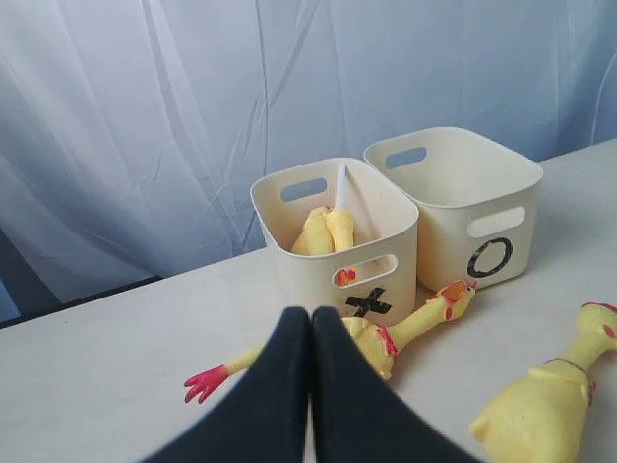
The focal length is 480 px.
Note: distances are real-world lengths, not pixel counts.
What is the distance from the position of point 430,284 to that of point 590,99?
669 millimetres

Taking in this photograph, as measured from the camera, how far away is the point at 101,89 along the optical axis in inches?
30.53

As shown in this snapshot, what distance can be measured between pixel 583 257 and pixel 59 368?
731mm

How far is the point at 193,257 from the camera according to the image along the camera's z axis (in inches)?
39.17

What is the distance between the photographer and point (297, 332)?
0.10 m

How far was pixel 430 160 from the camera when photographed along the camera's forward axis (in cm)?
82.4

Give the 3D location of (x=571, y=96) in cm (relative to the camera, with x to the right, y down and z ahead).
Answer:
(55.1, -28.5, 101.8)

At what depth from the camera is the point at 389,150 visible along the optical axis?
79.1 centimetres

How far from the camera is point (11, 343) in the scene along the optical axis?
2.329 ft

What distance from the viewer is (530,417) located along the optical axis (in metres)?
0.40

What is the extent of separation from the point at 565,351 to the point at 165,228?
0.70 meters

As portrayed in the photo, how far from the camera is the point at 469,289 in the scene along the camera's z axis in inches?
23.94

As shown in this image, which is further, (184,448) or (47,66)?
(47,66)

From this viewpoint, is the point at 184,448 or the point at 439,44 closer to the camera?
the point at 184,448

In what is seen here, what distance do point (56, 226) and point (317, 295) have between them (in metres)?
0.65

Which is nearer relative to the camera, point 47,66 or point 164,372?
point 164,372

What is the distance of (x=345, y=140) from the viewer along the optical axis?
3.095 ft

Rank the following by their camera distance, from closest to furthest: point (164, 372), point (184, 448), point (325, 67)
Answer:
point (184, 448) < point (164, 372) < point (325, 67)

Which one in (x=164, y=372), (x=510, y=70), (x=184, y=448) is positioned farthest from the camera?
(x=510, y=70)

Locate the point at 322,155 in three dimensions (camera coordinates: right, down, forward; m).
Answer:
(0.027, -0.149, 0.940)

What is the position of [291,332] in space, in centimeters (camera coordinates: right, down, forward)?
(-0.3, 2.1, 10.0)

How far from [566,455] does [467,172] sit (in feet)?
1.63

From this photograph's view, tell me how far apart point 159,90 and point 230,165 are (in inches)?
7.08
